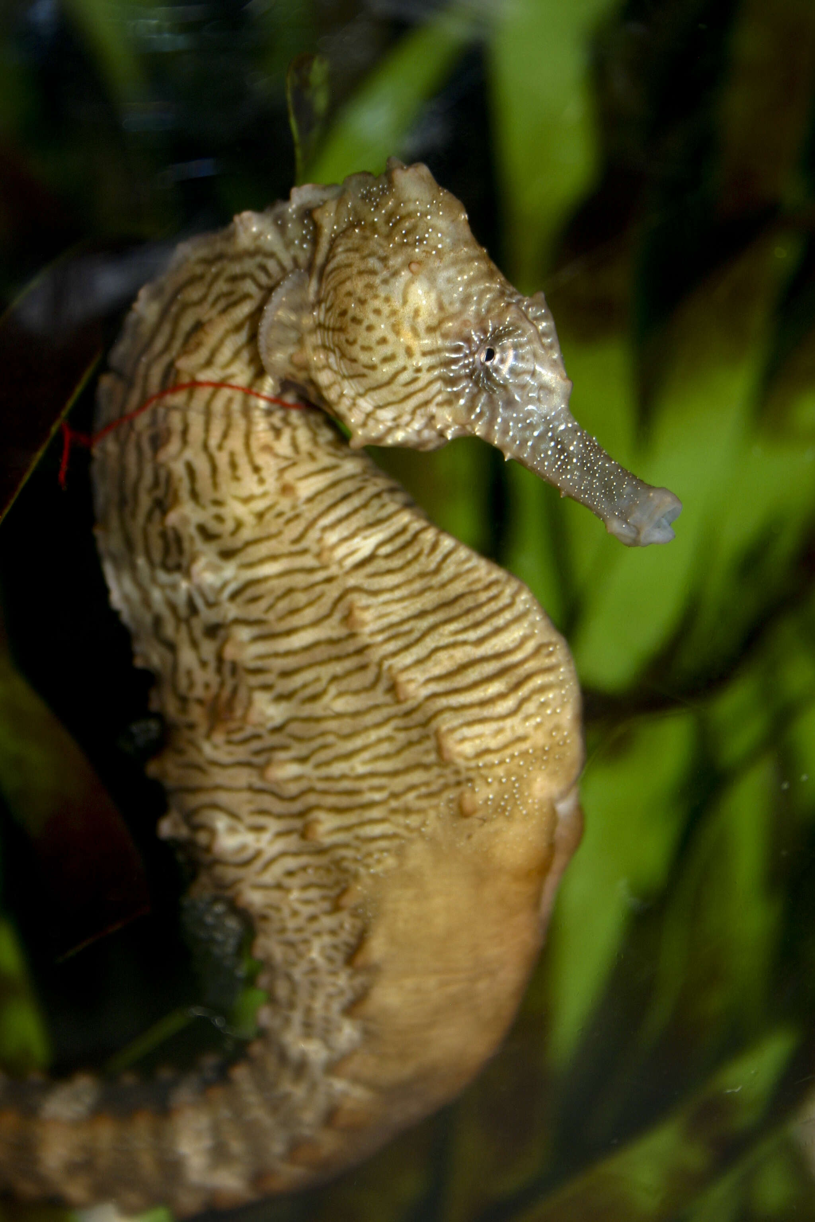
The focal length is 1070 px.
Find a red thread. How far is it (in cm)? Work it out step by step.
Pixel: (131, 416)
Edges: (63, 445), (305, 403)
Span in the image = sqrt((305 - 63)**2 + (445 - 403)**2) = 246 px
True span ~ 2.0 cm
Depth = focal length * true span / span in the image = 1070 * 2.0 / 246 = 8.7 cm
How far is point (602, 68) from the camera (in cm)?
9.2
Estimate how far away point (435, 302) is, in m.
0.074
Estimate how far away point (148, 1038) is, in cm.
10.2
